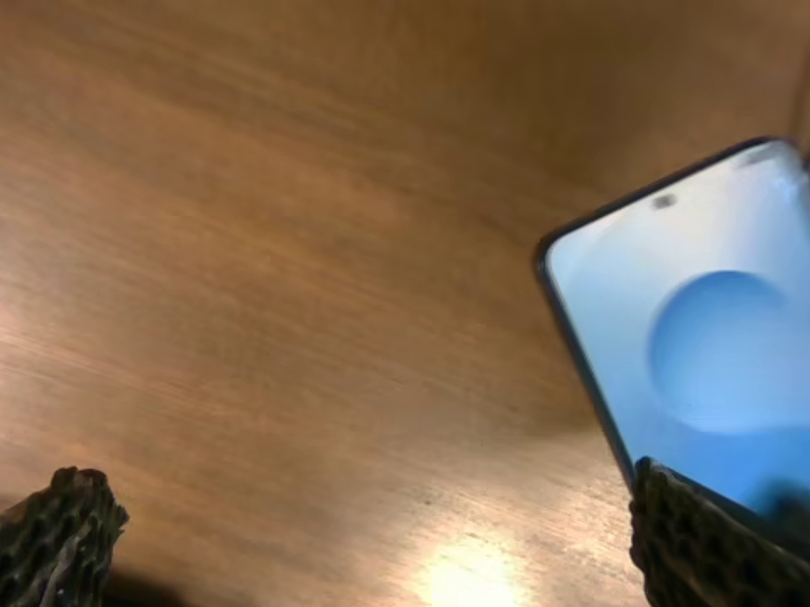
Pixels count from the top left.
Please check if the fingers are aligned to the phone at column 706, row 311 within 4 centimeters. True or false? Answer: false
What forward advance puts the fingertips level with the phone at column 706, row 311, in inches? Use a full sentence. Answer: The approach depth from the fingertips to the phone at column 706, row 311 is about 2.4 inches.
